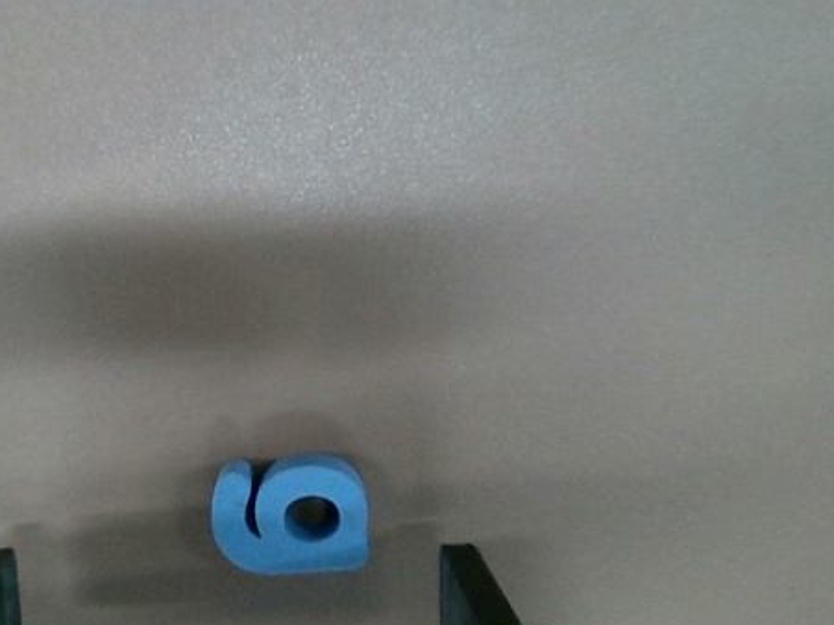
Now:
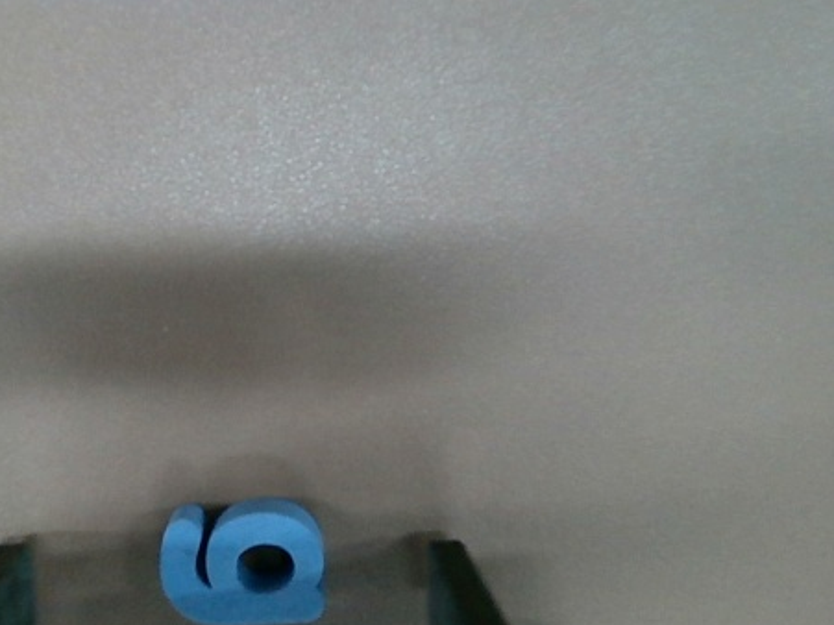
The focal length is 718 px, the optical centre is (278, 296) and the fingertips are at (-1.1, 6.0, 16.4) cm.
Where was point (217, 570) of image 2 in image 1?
[265, 521]
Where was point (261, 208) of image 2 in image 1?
[304, 172]
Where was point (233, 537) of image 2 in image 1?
[281, 489]
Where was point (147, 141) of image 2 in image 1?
[192, 109]
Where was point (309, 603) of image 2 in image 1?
[355, 551]
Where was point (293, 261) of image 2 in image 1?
[334, 225]
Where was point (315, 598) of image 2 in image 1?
[360, 546]
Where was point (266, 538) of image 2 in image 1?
[312, 490]
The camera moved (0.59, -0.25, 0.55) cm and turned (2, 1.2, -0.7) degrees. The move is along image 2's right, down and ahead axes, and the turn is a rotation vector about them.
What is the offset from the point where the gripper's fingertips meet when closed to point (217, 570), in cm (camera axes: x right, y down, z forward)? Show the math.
Match in image 1: (265, 521)
Lens distortion: small
With the camera's turn undone = (265, 521) rotated by (-2, -1.2, 0.7) degrees = (247, 549)
Parallax in x = 247 - 217 = 30 px
Pixels from centre = 247 - 278 = -31 px
Depth = (focal length · move right - pixels from centre · move ahead) / parallax = (718 · 0.59 - (-31) · 0.55) / 30 = (423.62 - (-17.05)) / 30 = 440.67 / 30 = 14.7 cm
Right of the camera = (x - centre x) · depth / focal length = (217 - 278) · 14.7 / 718 = -1.2 cm
Down from the camera = (y - centre y) · depth / focal length = (570 - 296) · 14.7 / 718 = 5.6 cm
From the fingertips = (right, down, depth) - fingertips = (-1.2, 5.6, 14.7) - (-1.1, 6.0, 16.4) = (-0.1, -0.4, -1.7) cm
Is that point where the fingertips would close? yes
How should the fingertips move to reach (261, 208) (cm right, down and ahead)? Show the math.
Match in image 1: (304, 172)
Lens distortion: small
With the camera's turn undone = (304, 172) rotated by (-2, -1.2, 0.7) degrees = (290, 198)
Parallax in x = 290 - 261 = 29 px
Pixels from centre = 290 - 278 = 12 px
Depth = (focal length · move right - pixels from centre · move ahead) / parallax = (718 · 0.59 - 12 · 0.55) / 29 = (423.62 - 6.6) / 29 = 417.02 / 29 = 14.4 cm
Right of the camera = (x - centre x) · depth / focal length = (261 - 278) · 14.4 / 718 = -0.3 cm
Down from the camera = (y - centre y) · depth / focal length = (208 - 296) · 14.4 / 718 = -1.8 cm
From the fingertips = (right, down, depth) - fingertips = (-0.3, -1.8, 14.4) - (-1.1, 6.0, 16.4) = (0.8, -7.8, -2.0) cm
Is that point where the fingertips would close? no
